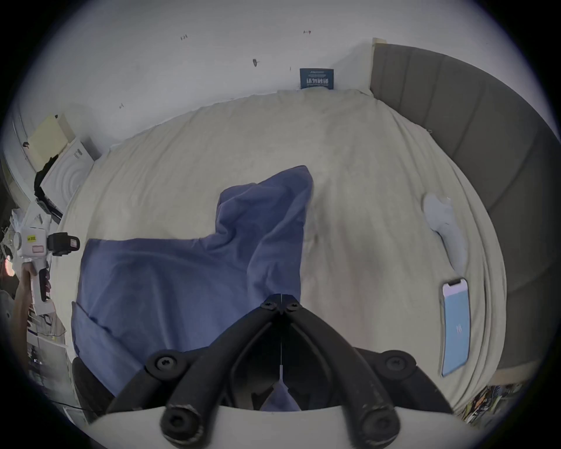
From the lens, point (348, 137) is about 327 millimetres away.
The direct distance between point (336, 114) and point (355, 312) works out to 490 millimetres.
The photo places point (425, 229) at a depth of 196 millimetres.
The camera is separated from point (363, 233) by 211 millimetres.
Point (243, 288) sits 185 millimetres from the camera.
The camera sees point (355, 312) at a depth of 165 millimetres.
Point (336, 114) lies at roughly 399 millimetres from the camera.
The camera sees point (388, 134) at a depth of 323 millimetres.
